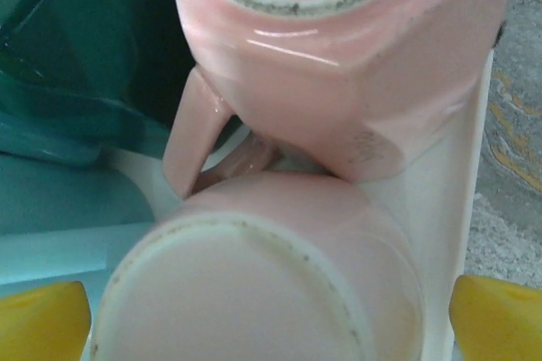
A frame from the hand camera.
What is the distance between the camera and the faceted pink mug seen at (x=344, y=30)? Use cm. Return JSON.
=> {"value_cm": 6.1}
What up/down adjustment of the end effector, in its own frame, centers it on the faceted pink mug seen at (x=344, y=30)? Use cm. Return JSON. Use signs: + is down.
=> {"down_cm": -6.3}
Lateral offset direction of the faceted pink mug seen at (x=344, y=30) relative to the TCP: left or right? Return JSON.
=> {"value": "right"}
